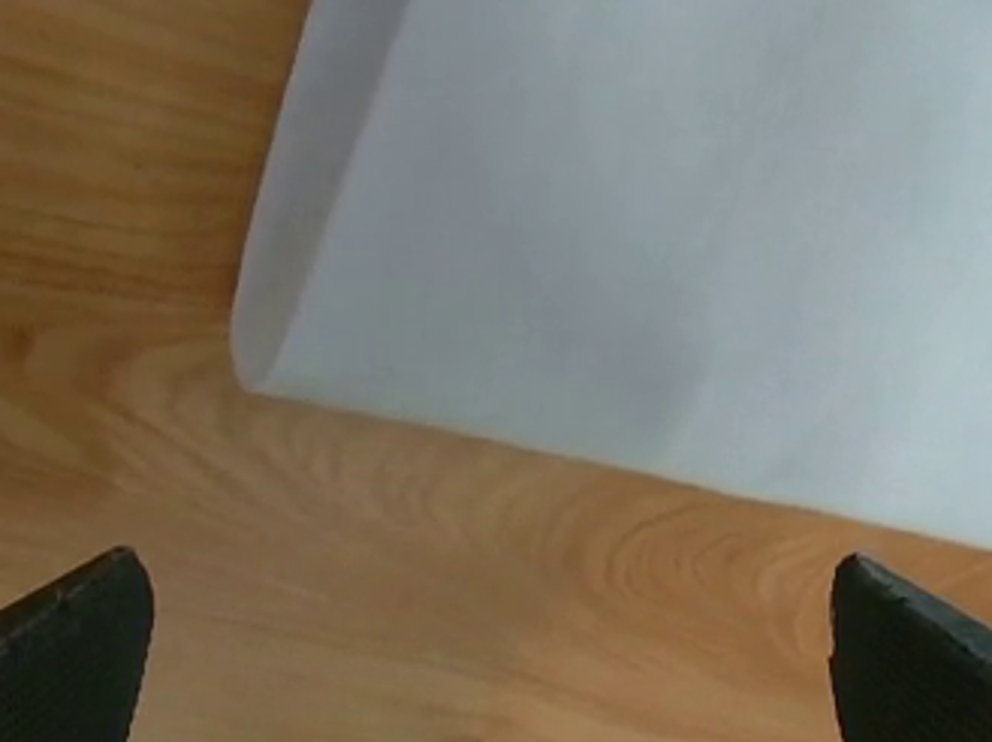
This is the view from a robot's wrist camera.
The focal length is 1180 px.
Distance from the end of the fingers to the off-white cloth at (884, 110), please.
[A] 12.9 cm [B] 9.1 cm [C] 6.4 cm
B
